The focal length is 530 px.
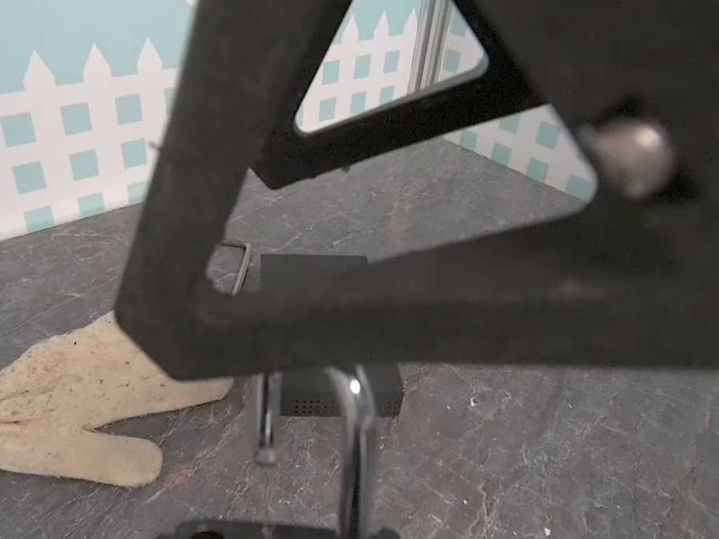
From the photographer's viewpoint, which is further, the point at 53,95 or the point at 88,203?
the point at 88,203

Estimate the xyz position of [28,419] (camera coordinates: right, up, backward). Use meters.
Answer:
(-0.223, -0.095, -0.321)

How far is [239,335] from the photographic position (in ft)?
0.22

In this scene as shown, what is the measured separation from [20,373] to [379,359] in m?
0.38

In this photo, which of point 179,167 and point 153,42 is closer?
point 179,167

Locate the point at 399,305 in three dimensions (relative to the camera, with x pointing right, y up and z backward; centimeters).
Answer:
(0.4, -0.4, -5.7)

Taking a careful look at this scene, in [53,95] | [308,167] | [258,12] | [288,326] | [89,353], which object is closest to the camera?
[258,12]

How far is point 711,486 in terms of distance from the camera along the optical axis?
38.6 centimetres

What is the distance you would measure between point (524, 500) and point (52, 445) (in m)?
0.30

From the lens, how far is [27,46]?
0.47 metres

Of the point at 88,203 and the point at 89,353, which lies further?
the point at 88,203

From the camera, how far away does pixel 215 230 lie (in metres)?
0.06

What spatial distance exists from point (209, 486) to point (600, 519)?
23.9cm

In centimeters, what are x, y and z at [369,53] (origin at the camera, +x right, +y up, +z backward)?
(0.8, 29.8, -78.9)

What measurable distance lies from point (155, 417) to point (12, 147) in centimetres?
33.8

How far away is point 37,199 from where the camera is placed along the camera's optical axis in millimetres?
532

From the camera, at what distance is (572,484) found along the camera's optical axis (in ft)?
1.21

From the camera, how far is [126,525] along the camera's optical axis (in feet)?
0.95

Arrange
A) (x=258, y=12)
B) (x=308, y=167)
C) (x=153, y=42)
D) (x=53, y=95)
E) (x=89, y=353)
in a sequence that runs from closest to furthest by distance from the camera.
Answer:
(x=258, y=12) → (x=308, y=167) → (x=89, y=353) → (x=53, y=95) → (x=153, y=42)

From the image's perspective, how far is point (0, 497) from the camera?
285 mm

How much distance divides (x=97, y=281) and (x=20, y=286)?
6.8 cm

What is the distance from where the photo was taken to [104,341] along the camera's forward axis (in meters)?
0.39

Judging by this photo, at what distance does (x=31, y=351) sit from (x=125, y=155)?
0.971 feet
